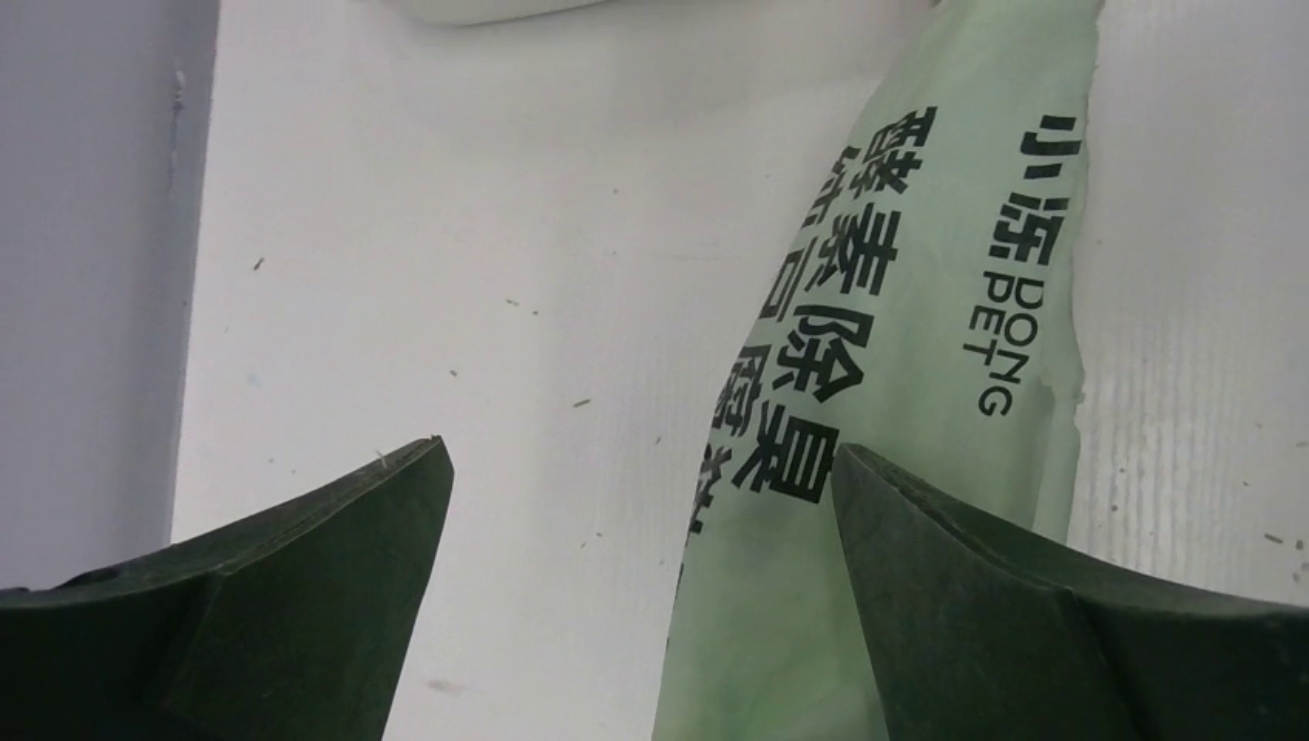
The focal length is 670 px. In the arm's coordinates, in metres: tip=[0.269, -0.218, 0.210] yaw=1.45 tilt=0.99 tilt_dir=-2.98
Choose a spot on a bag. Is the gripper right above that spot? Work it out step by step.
Bag: at (911, 358)
Going straight down, the gripper lands at: (696, 444)
Gap right in the image ≈ 0.056 m
Gap up in the image ≈ 0.022 m
Image right, in the arm's axes = (cos(yaw), sin(yaw)) = (cos(1.45), sin(1.45)) = (0.121, 0.993)
Image up, in the arm's axes = (-sin(yaw), cos(yaw)) = (-0.993, 0.121)
Move = gap right * image right + gap up * image up = 0.056 * (0.121, 0.993) + 0.022 * (-0.993, 0.121) = (-0.015, 0.058) m
Target = tip + move = (0.269, -0.218) + (-0.015, 0.058) = (0.254, -0.160) m
Length of the move = sqrt((-0.015)^2 + 0.058^2) = 0.060 m
Lined up (within 0.02 m)? 0.060 >= 0.02, so no
